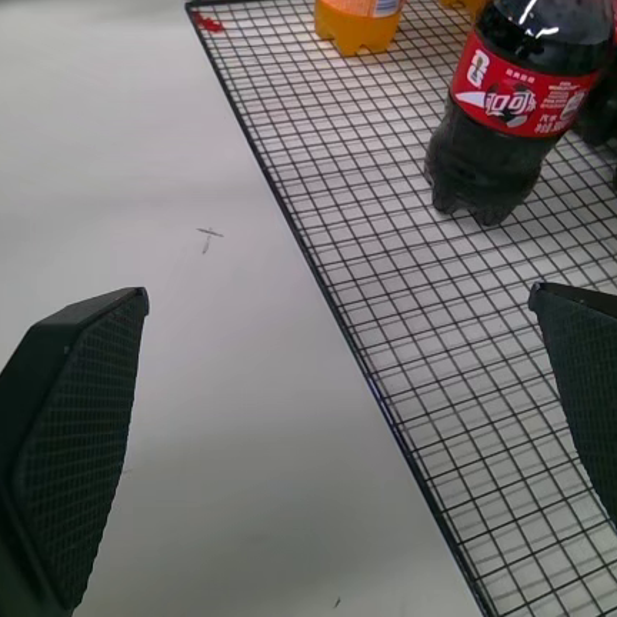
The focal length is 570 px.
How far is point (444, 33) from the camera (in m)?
0.430
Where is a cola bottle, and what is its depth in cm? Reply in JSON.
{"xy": [519, 73], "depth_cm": 24.3}
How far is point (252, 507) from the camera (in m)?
0.205
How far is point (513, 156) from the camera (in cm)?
27.2
